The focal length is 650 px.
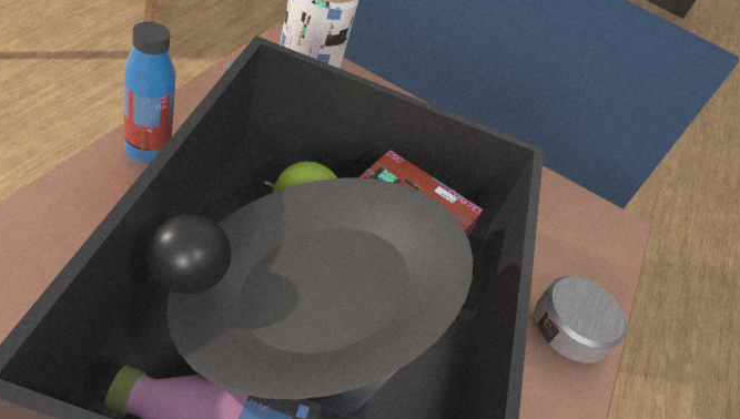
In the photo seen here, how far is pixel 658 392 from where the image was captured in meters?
1.417

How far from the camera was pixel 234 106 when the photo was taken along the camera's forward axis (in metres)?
0.617

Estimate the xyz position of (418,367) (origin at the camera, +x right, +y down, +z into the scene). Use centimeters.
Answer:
(4.2, 13.7, 56.1)

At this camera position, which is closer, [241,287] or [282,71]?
[241,287]

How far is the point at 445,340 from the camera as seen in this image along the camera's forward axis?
0.588 m

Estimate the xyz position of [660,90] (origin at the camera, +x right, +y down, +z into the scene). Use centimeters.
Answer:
(42.6, -17.5, 93.8)

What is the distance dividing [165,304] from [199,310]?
0.297 feet

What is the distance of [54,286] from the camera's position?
1.295 ft

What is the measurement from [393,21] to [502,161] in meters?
0.514

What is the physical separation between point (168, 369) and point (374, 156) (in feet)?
0.975

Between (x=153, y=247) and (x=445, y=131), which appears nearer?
(x=153, y=247)

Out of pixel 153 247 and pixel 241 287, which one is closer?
pixel 153 247

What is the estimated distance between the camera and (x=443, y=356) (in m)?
0.576

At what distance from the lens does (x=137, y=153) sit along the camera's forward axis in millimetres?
639

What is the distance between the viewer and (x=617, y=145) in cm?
101.7

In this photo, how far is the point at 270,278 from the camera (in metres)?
0.492

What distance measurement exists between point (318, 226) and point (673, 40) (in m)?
0.641
